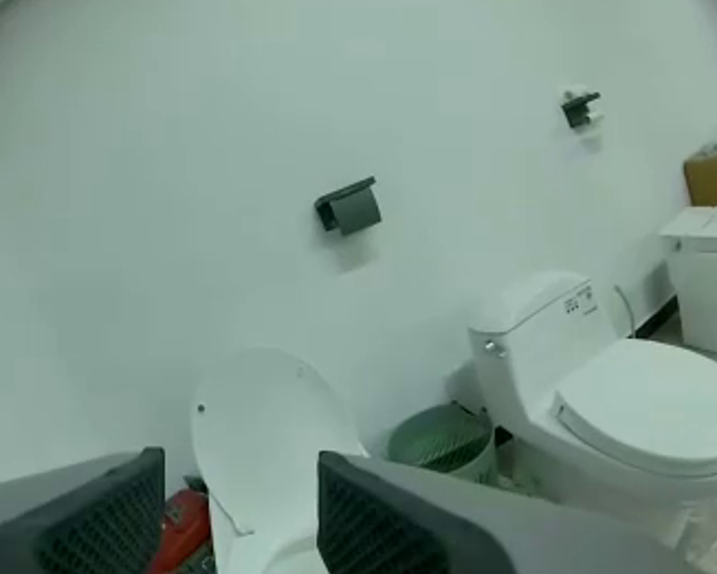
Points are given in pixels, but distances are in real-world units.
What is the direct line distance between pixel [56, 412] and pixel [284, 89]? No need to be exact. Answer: 135 centimetres
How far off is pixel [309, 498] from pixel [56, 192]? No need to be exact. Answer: 127 centimetres
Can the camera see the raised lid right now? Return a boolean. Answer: True
